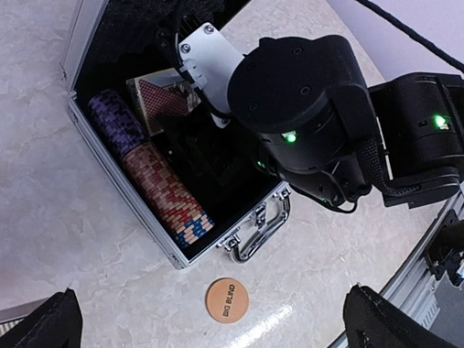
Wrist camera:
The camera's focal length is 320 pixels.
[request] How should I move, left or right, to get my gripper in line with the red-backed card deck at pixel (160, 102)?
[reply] Left.
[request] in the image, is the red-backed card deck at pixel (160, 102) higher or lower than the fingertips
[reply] Higher.
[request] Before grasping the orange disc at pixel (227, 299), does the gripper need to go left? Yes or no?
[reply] No.
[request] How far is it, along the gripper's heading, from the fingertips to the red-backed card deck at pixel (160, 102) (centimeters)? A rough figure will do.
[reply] Around 26 cm.
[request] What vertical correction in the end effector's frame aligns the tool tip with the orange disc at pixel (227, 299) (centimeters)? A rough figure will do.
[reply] Down 19 cm.
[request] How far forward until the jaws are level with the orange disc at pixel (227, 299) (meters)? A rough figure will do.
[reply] Around 0.15 m.
